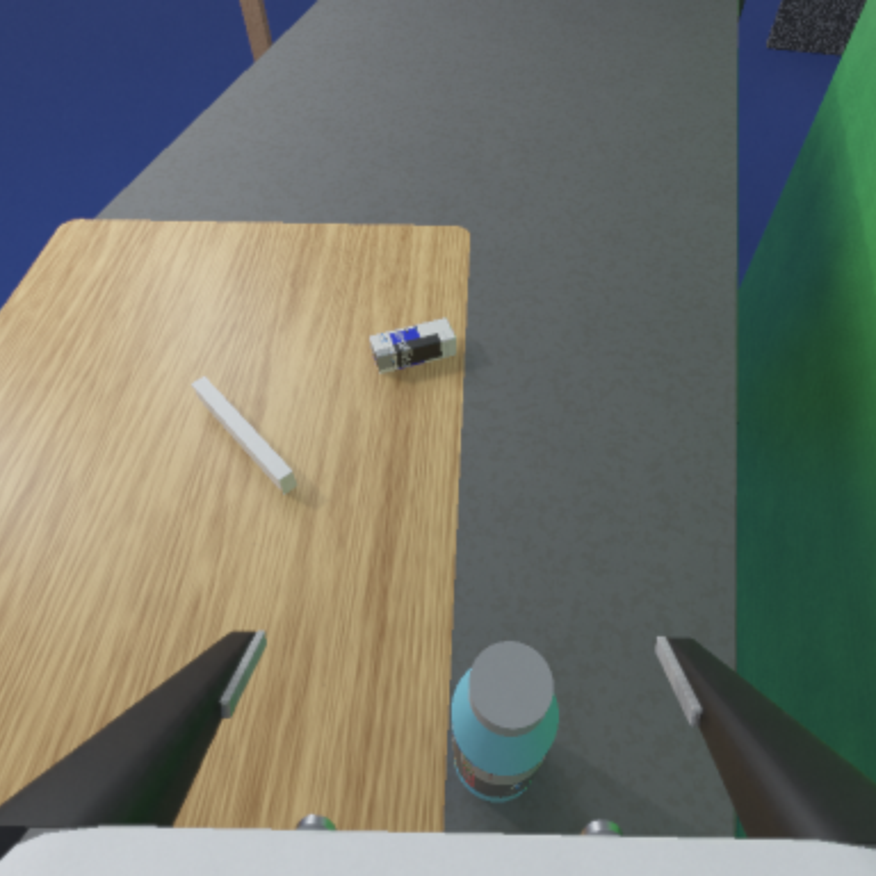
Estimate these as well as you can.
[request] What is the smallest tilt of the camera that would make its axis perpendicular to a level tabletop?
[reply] 37 deg
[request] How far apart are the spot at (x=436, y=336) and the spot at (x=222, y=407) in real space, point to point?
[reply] 16.4 centimetres
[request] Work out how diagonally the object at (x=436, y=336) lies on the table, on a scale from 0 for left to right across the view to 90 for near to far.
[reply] 18 deg
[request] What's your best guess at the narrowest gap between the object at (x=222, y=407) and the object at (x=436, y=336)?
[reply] 10.3 centimetres
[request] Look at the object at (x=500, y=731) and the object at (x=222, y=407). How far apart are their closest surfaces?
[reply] 18.4 centimetres
